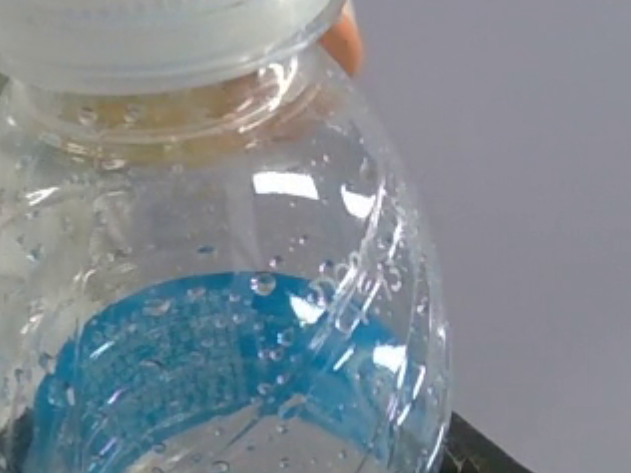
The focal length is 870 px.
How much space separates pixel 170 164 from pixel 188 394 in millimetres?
24

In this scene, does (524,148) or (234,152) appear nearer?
(234,152)

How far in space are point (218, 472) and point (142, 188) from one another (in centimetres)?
3.1

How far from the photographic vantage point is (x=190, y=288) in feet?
0.295

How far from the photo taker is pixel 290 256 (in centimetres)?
9.3

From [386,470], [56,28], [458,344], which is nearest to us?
[56,28]

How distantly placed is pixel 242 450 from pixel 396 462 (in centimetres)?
2.1

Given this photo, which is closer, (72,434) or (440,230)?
(72,434)

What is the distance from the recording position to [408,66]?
31.66 inches

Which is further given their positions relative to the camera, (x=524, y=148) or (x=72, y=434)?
(x=524, y=148)

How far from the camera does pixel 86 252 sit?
91mm

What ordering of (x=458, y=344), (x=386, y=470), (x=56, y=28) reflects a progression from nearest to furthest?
(x=56, y=28) → (x=386, y=470) → (x=458, y=344)

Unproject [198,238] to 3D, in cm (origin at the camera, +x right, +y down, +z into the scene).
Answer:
(-1.2, 0.0, 9.1)

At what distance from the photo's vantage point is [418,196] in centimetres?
79.5

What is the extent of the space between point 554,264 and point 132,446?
2.358ft

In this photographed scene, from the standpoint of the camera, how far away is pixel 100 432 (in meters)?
0.090

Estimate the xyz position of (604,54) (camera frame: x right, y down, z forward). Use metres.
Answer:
(0.249, -0.156, 0.774)

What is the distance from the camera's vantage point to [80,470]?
0.091 m

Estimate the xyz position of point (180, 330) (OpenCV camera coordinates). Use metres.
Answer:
(-0.014, 0.010, 0.089)

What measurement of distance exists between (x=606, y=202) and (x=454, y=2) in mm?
223

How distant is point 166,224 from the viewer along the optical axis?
90 millimetres

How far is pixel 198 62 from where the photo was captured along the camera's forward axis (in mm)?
83

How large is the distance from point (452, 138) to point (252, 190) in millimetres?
718
